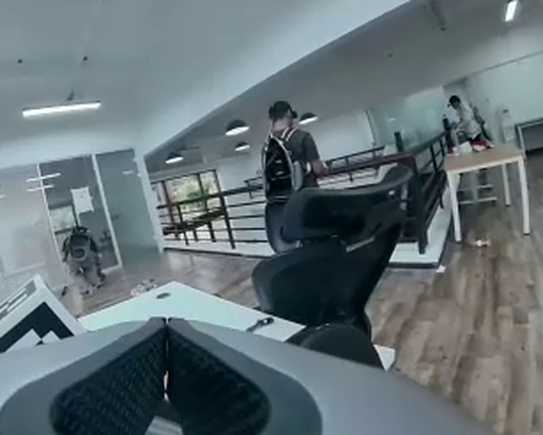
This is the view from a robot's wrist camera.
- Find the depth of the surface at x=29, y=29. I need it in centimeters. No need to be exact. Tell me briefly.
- About 182 cm from the camera.
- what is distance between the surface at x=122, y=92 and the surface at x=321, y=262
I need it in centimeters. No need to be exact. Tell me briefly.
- Just about 569 cm.
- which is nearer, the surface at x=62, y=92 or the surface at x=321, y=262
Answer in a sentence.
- That's the surface at x=321, y=262.
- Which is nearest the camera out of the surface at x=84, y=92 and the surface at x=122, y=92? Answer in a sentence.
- The surface at x=84, y=92 is closer.
